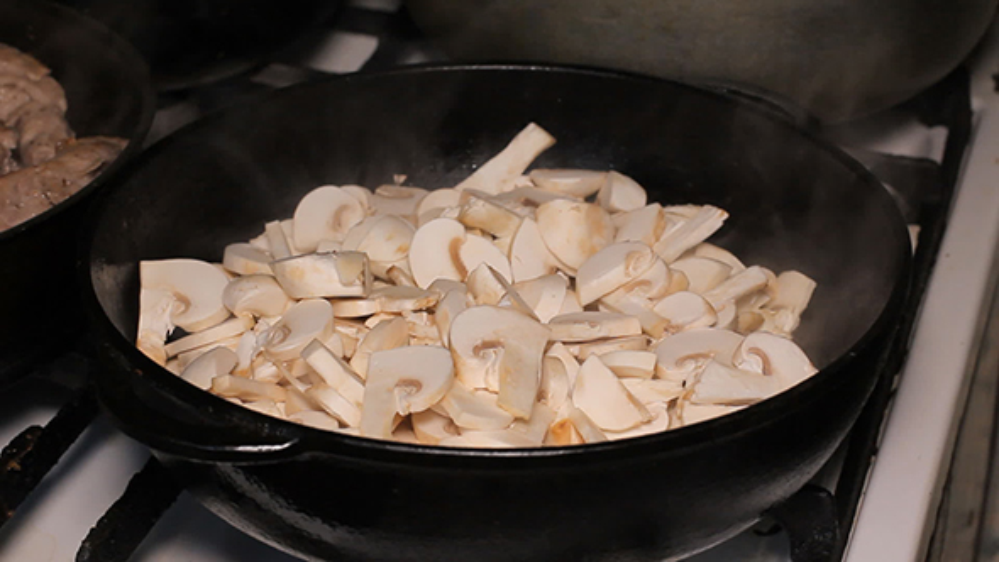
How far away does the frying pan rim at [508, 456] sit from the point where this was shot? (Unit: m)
Estimated at 0.432 meters.
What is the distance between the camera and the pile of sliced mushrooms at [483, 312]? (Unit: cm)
Maybe 51.9 centimeters.
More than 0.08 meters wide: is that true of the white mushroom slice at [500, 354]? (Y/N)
N
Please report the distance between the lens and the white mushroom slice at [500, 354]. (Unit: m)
About 0.510 meters.
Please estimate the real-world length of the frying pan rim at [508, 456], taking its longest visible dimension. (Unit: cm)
Probably 23.4 centimeters.
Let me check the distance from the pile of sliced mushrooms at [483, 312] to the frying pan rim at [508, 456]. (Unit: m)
~0.095 meters
